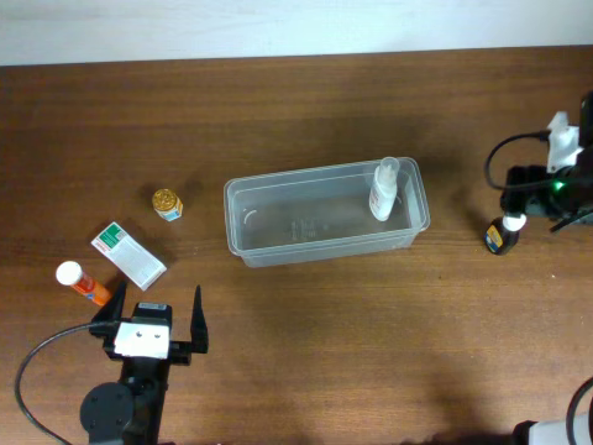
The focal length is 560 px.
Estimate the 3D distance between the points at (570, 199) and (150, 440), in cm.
56.6
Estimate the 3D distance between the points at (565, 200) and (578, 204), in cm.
1.9
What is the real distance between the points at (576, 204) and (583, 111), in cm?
10.8
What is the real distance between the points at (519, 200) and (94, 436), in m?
0.571
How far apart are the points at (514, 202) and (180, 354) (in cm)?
46.8
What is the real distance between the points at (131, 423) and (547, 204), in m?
0.553
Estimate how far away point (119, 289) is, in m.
0.738
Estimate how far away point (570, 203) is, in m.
0.674
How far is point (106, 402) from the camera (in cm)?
59.2
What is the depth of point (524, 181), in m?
0.738
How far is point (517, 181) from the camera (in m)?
0.737
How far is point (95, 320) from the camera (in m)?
0.695
